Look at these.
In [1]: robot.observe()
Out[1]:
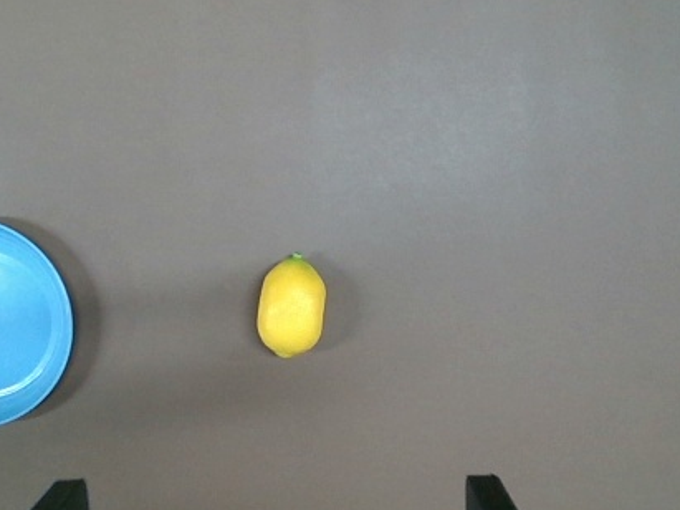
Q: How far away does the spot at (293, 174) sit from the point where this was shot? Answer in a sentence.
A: From where the picture was taken, the spot at (293, 174) is about 59.6 cm away.
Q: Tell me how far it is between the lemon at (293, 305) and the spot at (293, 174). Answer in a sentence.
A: The segment joining the lemon at (293, 305) and the spot at (293, 174) has a length of 12.7 cm.
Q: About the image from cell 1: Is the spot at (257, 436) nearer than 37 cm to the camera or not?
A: nope
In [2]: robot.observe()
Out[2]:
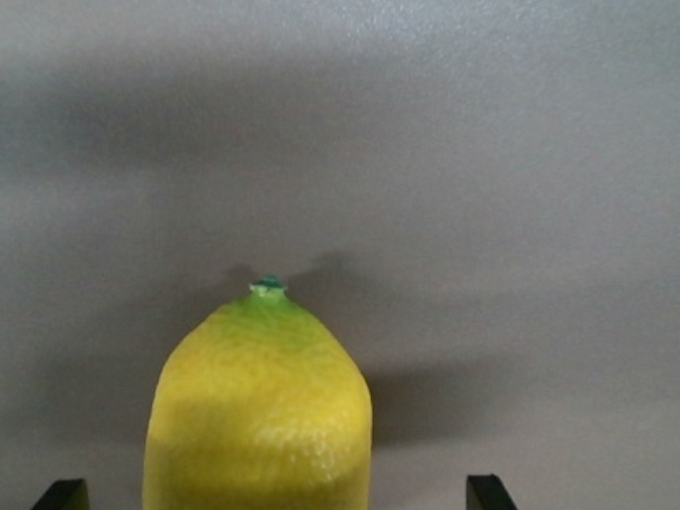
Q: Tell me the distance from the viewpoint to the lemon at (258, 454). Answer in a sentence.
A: Along the camera's viewing axis, the lemon at (258, 454) is 14.4 cm out.
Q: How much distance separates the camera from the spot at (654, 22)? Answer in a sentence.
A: The depth at the spot at (654, 22) is 16.6 cm.
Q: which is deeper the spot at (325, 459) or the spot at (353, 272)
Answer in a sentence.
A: Out of the spot at (325, 459) and the spot at (353, 272), the one further from the camera is the spot at (353, 272).
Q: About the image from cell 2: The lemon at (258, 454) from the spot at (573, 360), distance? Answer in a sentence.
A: The spot at (573, 360) lies at a distance from the lemon at (258, 454) of about 10.4 cm.
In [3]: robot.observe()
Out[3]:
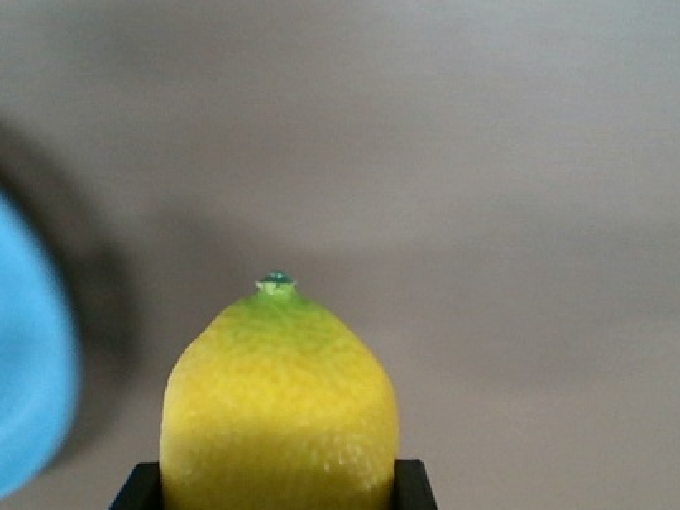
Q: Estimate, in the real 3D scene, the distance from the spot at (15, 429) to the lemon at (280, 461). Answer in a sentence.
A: The spot at (15, 429) and the lemon at (280, 461) sit about 19.0 cm from each other.
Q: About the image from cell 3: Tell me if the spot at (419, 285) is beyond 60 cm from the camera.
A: nope
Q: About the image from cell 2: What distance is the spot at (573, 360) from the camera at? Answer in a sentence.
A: Along the camera's viewing axis, the spot at (573, 360) is 19.6 cm out.
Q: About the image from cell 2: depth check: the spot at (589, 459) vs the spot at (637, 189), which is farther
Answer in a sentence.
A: Of the spot at (589, 459) and the spot at (637, 189), the one farther from the camera is the spot at (589, 459).
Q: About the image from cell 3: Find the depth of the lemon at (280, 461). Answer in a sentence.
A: The lemon at (280, 461) is at a depth of 13.2 cm.
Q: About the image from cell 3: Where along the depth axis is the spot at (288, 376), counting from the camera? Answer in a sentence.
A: The camera is separated from the spot at (288, 376) by 13.8 cm.
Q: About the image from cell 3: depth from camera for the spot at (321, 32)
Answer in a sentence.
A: Relative to the camera, the spot at (321, 32) sits at a depth of 22.2 cm.
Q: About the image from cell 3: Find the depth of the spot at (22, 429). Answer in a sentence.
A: From the look of it, the spot at (22, 429) is 26.8 cm from the camera.
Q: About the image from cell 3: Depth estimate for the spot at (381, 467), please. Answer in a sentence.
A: The spot at (381, 467) appears at a camera distance of 14.3 cm.
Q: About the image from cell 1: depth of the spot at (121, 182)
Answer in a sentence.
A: The spot at (121, 182) sits 59.3 cm from the camera.
